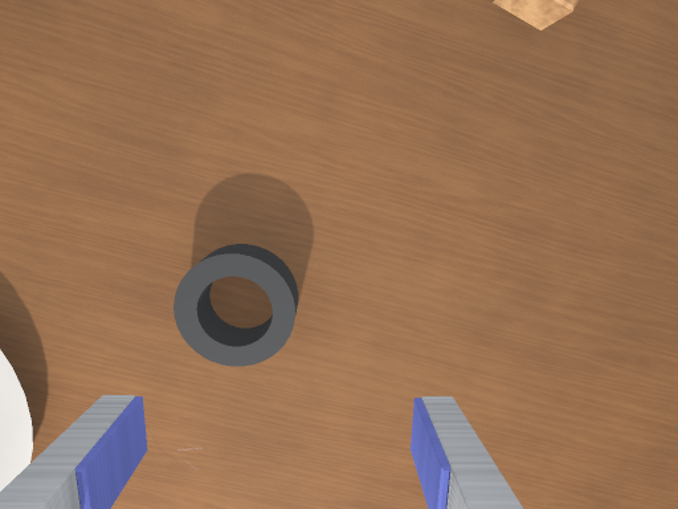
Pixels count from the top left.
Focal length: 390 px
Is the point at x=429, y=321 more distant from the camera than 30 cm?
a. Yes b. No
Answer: b
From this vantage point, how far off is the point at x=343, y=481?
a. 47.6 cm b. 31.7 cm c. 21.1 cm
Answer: c
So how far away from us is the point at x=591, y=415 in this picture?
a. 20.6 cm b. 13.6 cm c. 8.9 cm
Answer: a
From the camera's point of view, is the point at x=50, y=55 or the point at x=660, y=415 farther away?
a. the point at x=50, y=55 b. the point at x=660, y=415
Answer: b
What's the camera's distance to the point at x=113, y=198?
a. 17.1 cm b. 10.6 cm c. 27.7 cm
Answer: a
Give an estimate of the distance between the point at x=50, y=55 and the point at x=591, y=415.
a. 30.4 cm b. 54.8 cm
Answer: a
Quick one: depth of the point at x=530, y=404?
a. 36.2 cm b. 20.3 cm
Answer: b
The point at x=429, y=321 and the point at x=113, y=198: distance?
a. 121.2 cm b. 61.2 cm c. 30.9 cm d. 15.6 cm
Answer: d
